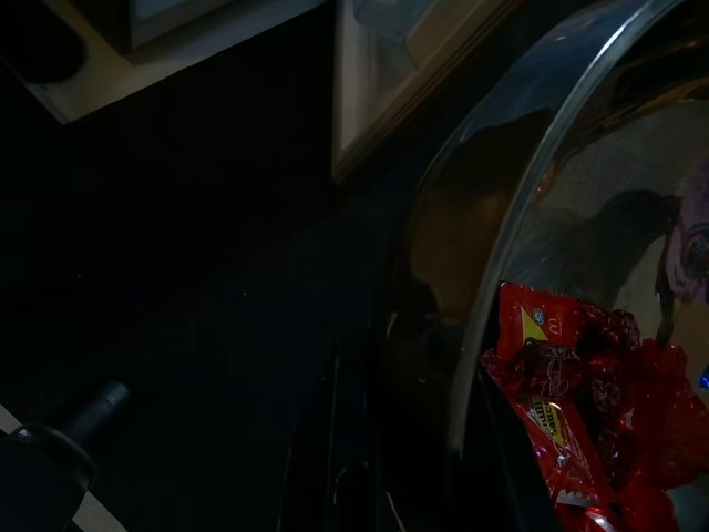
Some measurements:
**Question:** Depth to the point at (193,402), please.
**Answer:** Approximately 61.7 cm.

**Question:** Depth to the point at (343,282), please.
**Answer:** Approximately 75.1 cm.

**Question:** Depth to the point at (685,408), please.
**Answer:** Approximately 13.9 cm.

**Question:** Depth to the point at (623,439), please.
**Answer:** Approximately 14.2 cm.

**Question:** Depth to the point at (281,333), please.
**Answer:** Approximately 68.6 cm.

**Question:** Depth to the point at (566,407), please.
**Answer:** Approximately 14.2 cm.

